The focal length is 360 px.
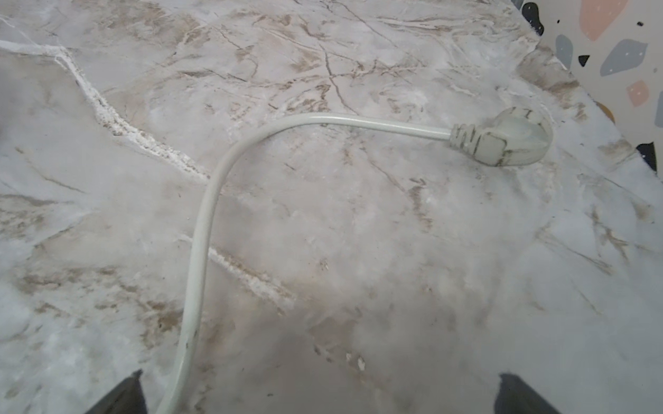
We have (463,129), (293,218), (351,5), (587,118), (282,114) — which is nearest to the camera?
(293,218)

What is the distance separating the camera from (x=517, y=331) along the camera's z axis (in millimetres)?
170

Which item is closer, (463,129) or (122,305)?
(122,305)

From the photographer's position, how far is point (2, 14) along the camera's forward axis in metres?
0.283

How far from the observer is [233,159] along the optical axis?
0.693 ft

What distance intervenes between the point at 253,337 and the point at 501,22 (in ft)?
1.114

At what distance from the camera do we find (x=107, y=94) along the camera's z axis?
23.9 centimetres

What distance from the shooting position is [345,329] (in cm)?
16.4

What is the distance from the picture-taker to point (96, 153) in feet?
0.685

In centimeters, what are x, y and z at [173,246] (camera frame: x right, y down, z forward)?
(-8.1, 1.9, 17.9)

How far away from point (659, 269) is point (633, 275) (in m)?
0.017

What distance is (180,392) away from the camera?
0.144 m

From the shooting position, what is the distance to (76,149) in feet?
0.688

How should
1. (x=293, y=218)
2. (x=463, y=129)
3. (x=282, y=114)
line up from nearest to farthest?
(x=293, y=218)
(x=463, y=129)
(x=282, y=114)

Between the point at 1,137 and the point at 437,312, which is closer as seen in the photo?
the point at 437,312

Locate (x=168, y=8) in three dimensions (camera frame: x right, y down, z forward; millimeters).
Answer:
(-146, -166, 307)

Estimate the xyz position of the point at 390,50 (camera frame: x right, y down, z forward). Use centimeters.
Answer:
(4.9, -12.2, 29.5)

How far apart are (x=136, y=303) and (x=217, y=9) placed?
0.840 feet

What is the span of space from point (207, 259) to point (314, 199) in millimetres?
65

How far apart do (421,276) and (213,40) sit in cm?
23.7

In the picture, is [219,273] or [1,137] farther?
[1,137]

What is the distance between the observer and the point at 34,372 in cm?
14.3
